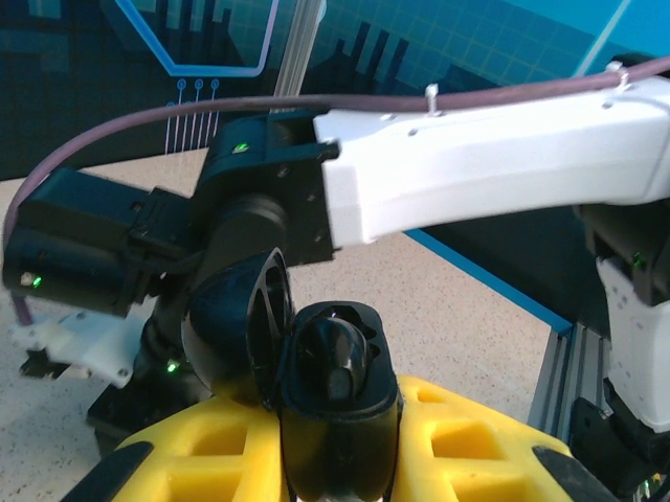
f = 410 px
Which is at a greater distance from the camera, the surface at (483,137) or the glossy black charging case located at (337,366)?
The surface at (483,137).

Checking: how far is the surface at (640,219) from my camera right now?
About 23.4 cm.

depth of the surface at (503,295)
About 73.6 cm.

am i right that the surface at (125,387) is further from camera than the surface at (153,164)
True or false?
False.

Work out how far the surface at (640,219) is from the surface at (125,387).
About 33.0 cm.

If I'm looking through this camera, how far away is the surface at (318,426)?
About 6.2 cm.

